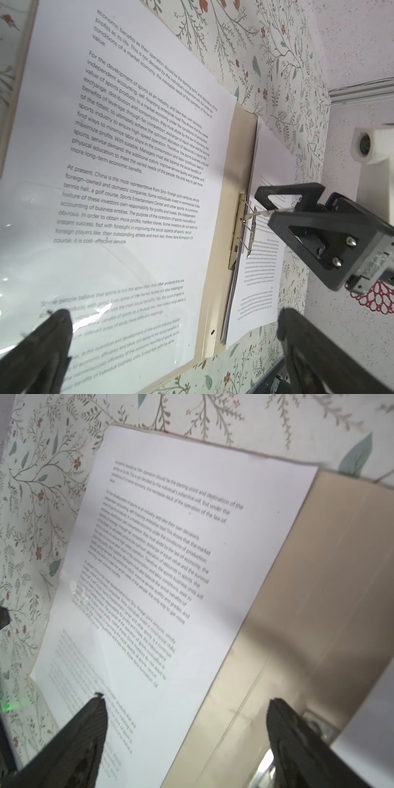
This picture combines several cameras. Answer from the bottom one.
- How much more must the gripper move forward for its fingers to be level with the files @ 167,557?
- 103 millimeters
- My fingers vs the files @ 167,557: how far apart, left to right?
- left 14 millimeters
